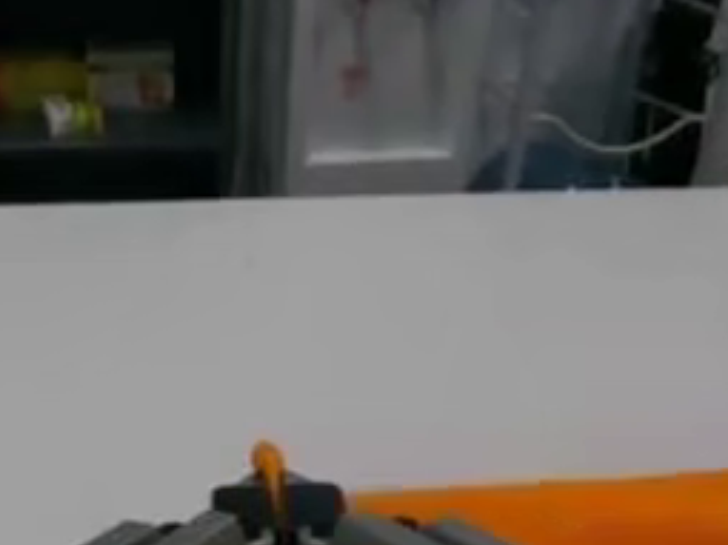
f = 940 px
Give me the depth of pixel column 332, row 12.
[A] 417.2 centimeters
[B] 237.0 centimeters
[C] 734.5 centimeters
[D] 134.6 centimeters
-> D
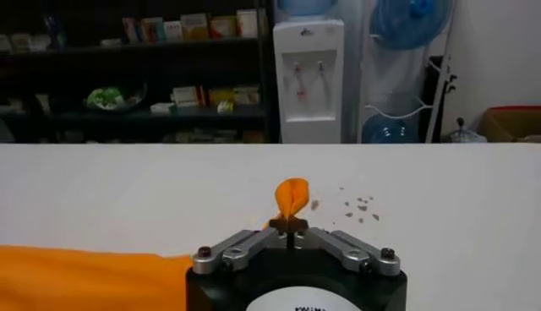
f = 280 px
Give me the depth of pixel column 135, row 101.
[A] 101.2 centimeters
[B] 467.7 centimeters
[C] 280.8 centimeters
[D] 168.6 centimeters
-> D
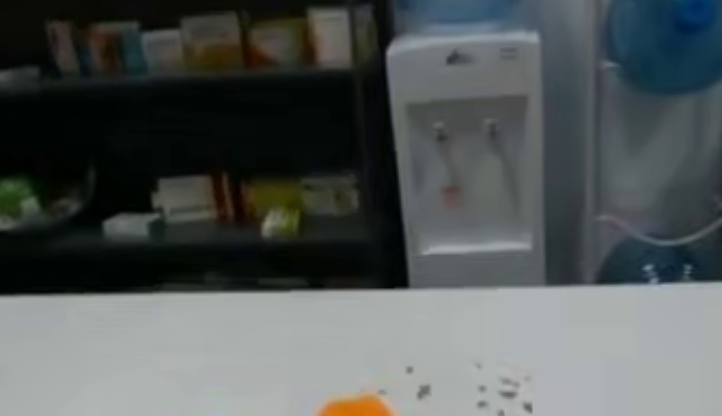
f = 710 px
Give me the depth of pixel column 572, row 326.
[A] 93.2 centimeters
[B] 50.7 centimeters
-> B
